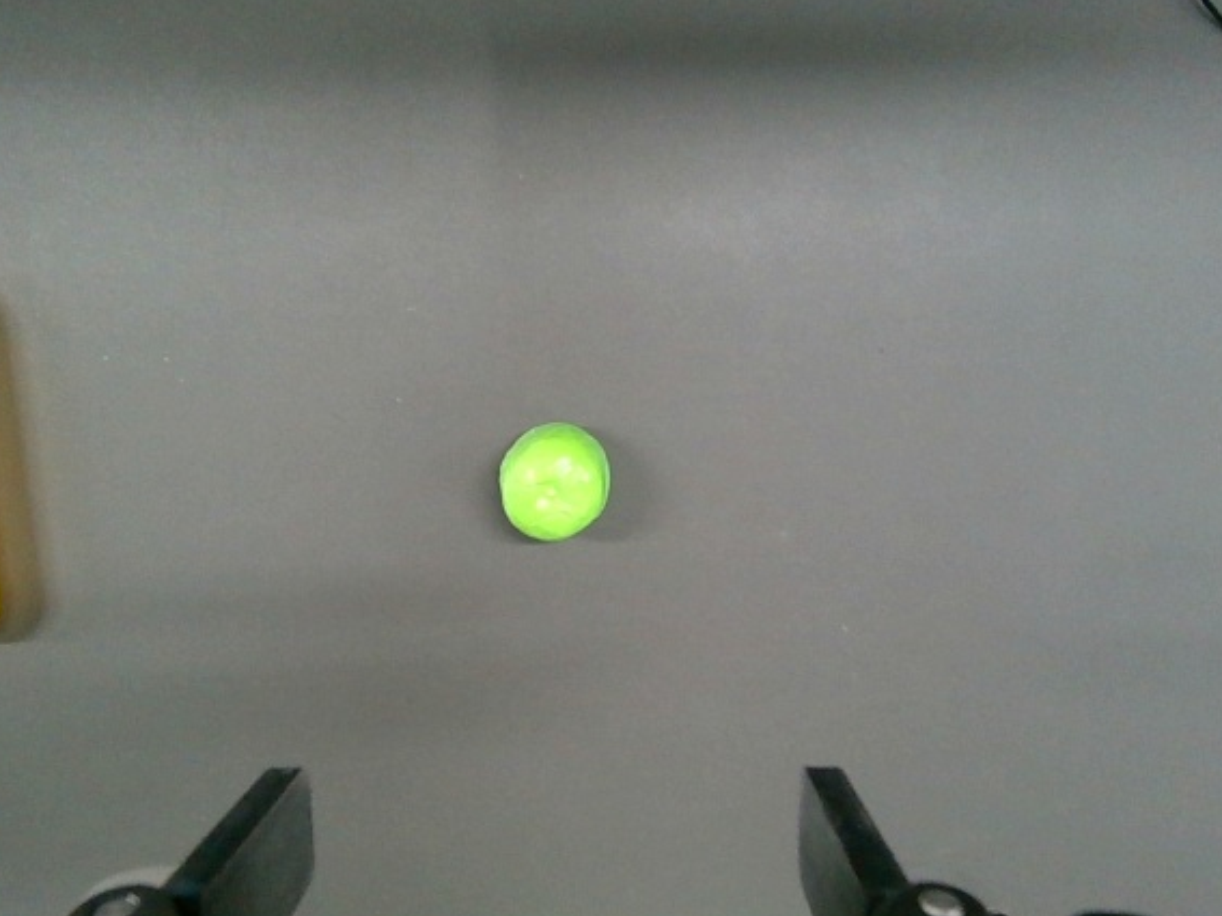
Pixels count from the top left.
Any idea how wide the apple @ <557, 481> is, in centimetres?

about 7.3 cm

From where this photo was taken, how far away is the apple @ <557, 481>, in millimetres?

about 528 mm

